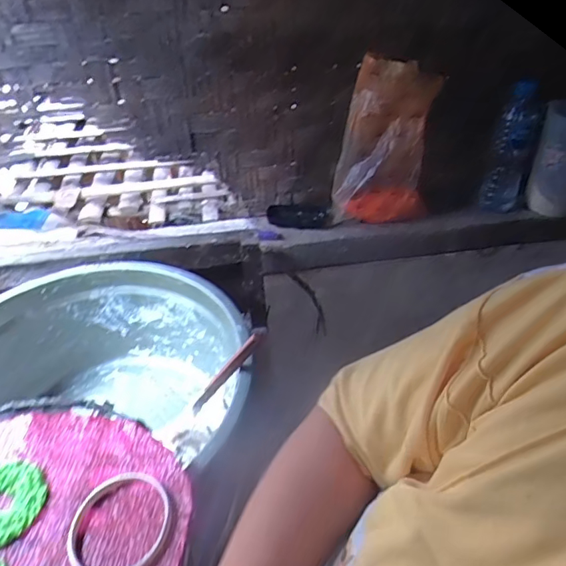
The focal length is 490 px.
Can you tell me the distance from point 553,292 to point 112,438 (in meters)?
0.43

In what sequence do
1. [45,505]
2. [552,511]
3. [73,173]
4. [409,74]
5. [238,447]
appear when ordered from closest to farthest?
[552,511], [45,505], [409,74], [238,447], [73,173]

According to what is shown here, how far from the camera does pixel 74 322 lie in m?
0.77

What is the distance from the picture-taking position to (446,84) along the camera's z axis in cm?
76.1

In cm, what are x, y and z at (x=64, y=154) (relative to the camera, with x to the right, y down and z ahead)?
(-50.4, -29.5, 113.2)

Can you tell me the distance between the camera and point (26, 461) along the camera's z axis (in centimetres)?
48.6

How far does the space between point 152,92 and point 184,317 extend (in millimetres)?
367

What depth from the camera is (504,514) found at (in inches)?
8.70

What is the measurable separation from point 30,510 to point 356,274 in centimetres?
66.5

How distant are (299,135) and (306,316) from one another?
0.34m

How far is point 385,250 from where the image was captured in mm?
917

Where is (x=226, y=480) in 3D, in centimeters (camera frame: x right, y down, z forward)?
(-9.8, 34.5, 85.9)

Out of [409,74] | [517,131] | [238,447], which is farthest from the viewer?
[238,447]

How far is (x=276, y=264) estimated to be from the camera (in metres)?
0.89

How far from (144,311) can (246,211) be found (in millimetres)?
291

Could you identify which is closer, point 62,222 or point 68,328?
point 68,328

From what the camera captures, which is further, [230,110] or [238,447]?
[238,447]

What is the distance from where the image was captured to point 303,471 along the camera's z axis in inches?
13.72

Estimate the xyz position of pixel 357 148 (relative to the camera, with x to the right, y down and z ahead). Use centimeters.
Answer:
(12.9, -23.4, 85.1)

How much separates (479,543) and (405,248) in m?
0.72

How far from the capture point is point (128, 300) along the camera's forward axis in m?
0.76

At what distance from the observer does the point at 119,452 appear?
49.4 cm

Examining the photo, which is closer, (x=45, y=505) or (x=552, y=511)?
(x=552, y=511)
